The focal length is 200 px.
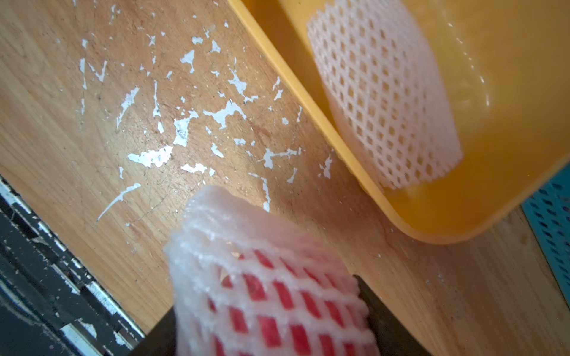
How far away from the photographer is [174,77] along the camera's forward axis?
169 mm

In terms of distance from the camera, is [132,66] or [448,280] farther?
[448,280]

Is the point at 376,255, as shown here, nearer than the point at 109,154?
No

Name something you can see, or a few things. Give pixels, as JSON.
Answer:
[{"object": "netted apple", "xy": [272, 333]}, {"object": "loose foam net", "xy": [215, 221]}]

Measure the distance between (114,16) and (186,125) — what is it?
95mm

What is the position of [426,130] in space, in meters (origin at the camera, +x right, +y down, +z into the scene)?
(0.102, -0.028, 0.138)

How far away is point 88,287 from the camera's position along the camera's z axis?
0.192m

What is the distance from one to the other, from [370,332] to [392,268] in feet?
0.555

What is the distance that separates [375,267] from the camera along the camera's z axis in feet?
0.672

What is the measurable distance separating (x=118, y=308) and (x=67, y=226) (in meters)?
0.088

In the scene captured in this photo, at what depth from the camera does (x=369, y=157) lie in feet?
0.502

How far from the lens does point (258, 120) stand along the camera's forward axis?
178 mm

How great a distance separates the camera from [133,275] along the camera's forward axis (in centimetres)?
19.1

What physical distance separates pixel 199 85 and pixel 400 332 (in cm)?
19.2

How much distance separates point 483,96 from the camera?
18.3 cm

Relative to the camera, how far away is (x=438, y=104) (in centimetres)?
13.9

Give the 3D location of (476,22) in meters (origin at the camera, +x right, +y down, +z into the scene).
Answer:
(0.161, -0.114, 0.162)

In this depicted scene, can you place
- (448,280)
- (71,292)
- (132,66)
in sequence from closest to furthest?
(132,66) < (71,292) < (448,280)
